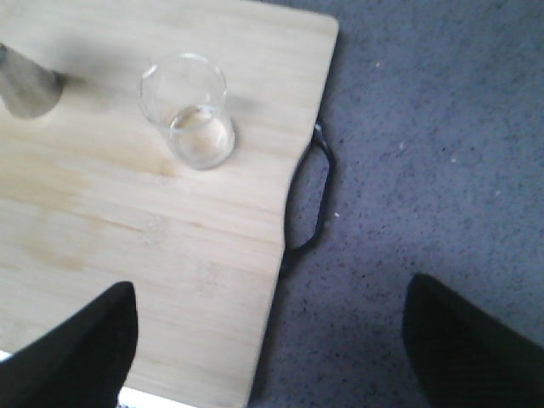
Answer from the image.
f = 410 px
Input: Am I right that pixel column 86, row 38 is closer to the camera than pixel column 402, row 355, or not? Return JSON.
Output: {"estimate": false}
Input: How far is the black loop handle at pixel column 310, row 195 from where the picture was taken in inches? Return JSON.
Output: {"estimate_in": 11.6}
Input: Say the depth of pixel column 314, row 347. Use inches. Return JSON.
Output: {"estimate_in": 10.3}
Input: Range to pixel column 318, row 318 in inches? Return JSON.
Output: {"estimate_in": 10.5}
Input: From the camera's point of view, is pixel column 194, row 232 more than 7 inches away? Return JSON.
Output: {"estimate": true}
